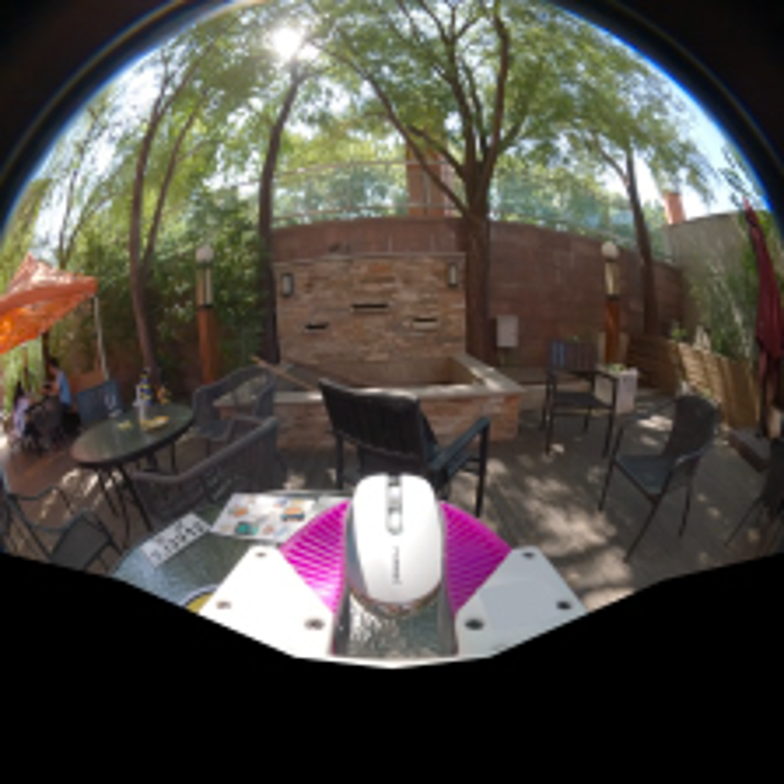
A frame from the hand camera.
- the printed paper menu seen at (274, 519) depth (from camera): 566 mm.
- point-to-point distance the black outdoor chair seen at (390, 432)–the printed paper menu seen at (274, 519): 552 mm.
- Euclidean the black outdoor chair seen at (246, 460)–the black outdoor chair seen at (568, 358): 2588 mm.
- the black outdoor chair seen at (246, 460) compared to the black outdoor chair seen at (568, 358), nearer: The black outdoor chair seen at (246, 460).
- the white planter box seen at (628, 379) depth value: 2682 mm.
